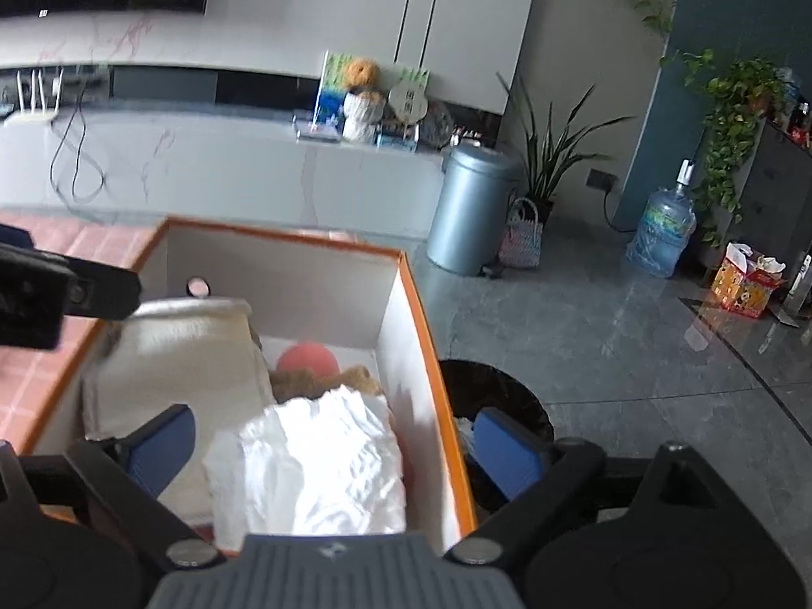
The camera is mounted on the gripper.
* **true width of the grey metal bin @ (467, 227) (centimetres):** 23.2
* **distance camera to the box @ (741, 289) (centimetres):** 179.5
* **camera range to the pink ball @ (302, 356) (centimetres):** 37.7
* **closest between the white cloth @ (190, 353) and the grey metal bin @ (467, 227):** white cloth
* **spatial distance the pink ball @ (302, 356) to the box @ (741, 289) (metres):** 2.490
